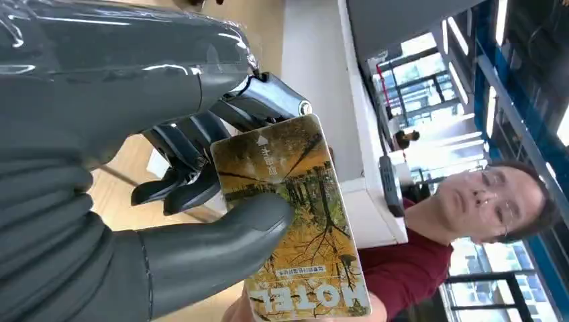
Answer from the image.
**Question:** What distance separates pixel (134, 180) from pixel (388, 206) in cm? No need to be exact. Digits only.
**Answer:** 32

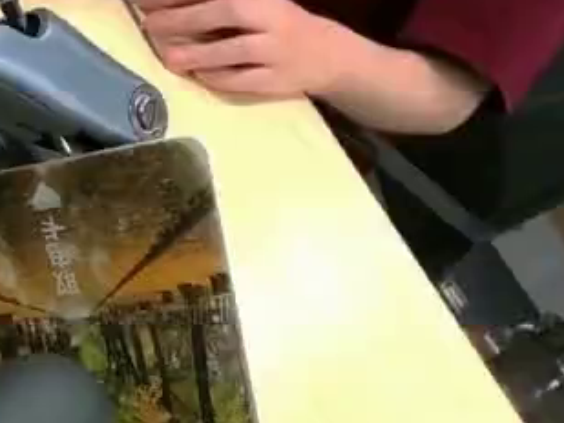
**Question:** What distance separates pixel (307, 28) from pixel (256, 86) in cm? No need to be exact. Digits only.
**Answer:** 6

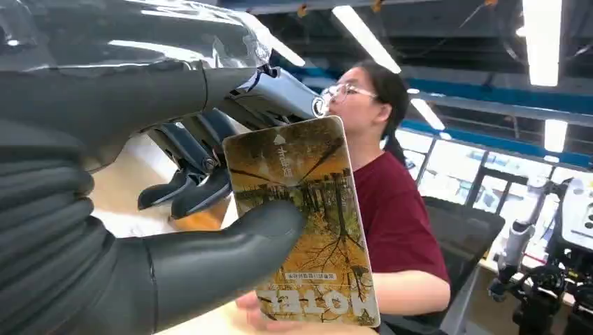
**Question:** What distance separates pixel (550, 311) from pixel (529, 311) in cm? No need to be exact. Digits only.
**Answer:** 8

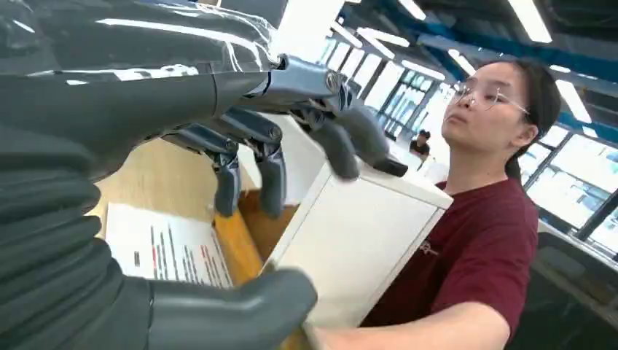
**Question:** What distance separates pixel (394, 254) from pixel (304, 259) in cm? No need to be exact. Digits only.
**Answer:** 13

